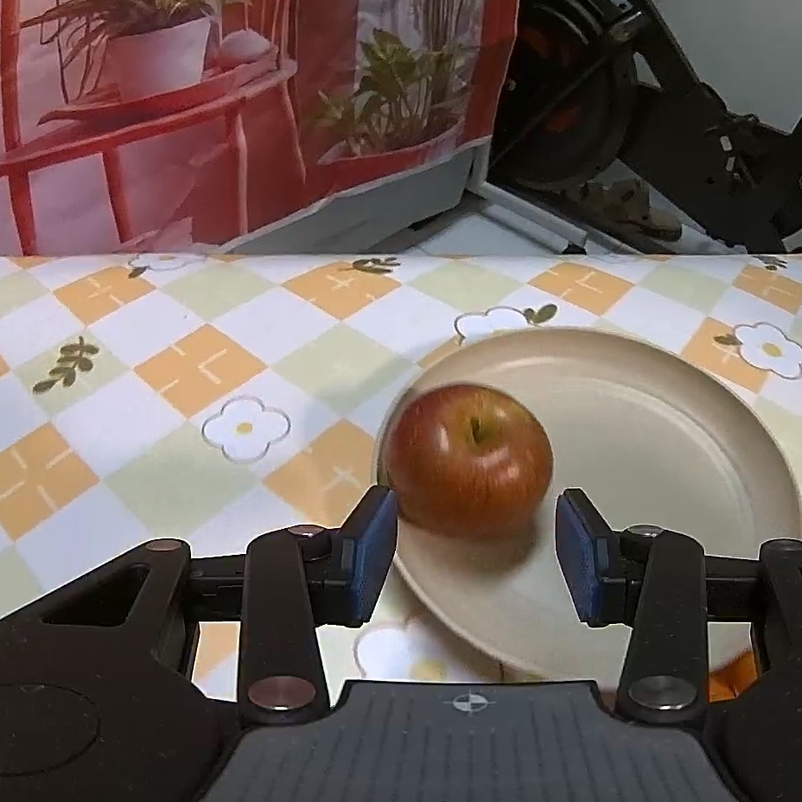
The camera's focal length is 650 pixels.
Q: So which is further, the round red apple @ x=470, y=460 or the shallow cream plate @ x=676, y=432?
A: The shallow cream plate is further away.
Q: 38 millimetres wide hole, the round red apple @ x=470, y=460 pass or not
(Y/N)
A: N.
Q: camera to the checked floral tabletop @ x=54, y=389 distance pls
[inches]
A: Close to 11.9 inches.
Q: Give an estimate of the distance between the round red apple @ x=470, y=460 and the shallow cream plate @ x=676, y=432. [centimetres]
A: 14.1 centimetres
